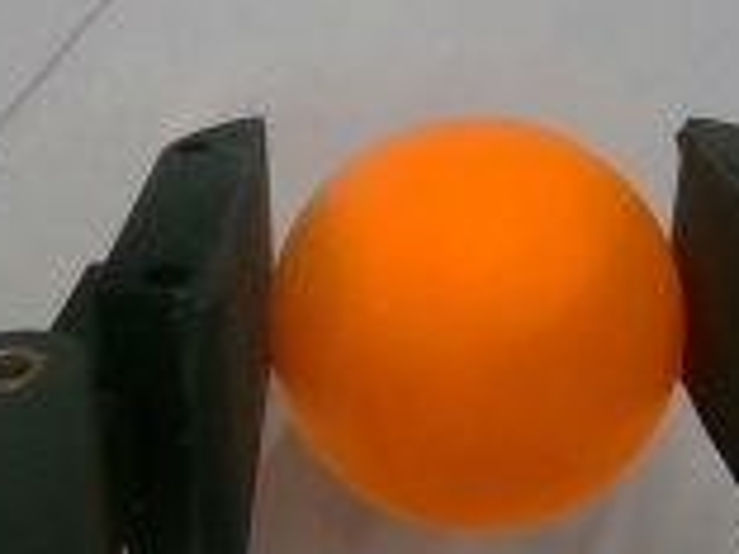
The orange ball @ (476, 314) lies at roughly 7.7 cm from the camera.
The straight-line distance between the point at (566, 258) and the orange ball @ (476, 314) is 0.9 cm.
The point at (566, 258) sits 8.1 cm from the camera.
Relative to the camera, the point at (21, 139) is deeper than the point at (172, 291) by 5.9 cm.
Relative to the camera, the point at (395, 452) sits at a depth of 8.2 cm.
